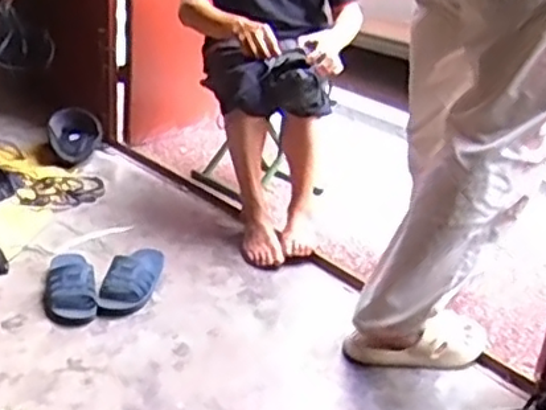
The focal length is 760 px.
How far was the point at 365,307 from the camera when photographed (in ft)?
4.759

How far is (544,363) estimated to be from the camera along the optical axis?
56.87 inches

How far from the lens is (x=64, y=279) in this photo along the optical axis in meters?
1.564

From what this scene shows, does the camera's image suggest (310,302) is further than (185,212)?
No

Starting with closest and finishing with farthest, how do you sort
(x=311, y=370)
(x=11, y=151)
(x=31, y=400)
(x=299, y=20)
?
(x=31, y=400) < (x=311, y=370) < (x=299, y=20) < (x=11, y=151)

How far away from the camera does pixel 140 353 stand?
1461mm

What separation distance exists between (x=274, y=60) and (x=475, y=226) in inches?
26.53

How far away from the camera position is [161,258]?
67.23 inches

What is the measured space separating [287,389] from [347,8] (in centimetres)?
105.7

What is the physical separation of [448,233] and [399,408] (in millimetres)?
328

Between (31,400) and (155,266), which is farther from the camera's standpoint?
(155,266)

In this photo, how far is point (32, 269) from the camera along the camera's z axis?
1.697 meters

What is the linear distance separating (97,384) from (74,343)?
15.0cm

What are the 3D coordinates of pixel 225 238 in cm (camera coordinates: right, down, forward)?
(-12.1, 8.6, 192.9)

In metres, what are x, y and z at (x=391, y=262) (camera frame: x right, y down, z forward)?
(0.222, 0.107, 1.417)

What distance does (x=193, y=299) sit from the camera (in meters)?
1.624

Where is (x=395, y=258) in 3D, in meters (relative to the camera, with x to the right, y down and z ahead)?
(0.230, 0.100, 1.424)

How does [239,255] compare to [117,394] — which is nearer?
[117,394]

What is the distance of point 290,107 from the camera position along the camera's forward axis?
1798 mm

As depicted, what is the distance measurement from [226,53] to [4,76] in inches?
37.50

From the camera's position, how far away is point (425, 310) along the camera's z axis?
4.733 feet

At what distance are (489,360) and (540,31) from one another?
0.642 m

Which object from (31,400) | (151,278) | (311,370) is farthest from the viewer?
(151,278)
